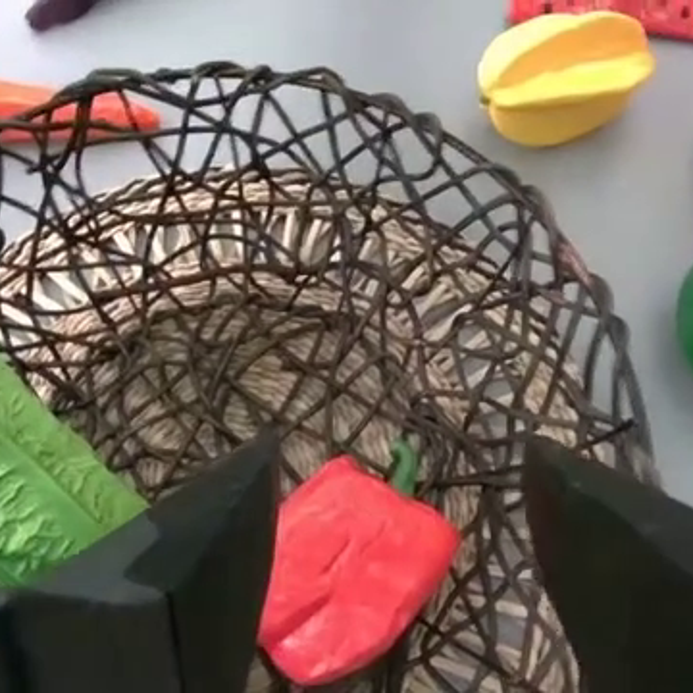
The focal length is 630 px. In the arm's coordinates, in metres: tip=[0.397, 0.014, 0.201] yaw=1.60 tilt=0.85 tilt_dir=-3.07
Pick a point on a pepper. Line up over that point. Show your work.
Pepper: pixel (351, 566)
Going straight down, the gripper lands at: (396, 578)
Error right in the image ≈ -0.016 m
Error up in the image ≈ 0.003 m
Image right, in the arm's axes = (cos(yaw), sin(yaw)) = (cos(1.60), sin(1.60)) = (-0.029, 1.000)
Image up, in the arm's axes = (-sin(yaw), cos(yaw)) = (-1.000, -0.029)
Move = error right · image right + error up · image up = -0.016 · (-0.029, 1.000) + 0.003 · (-1.000, -0.029) = (-0.003, -0.016) m
Goal = tip + move = (0.397, 0.014) + (-0.003, -0.016) = (0.394, -0.002) m
Length of the move = √((-0.003)² + (-0.016)²) = 0.016 m
Lined up to begin with (within 0.02 m)? 0.016 < 0.02, so yes
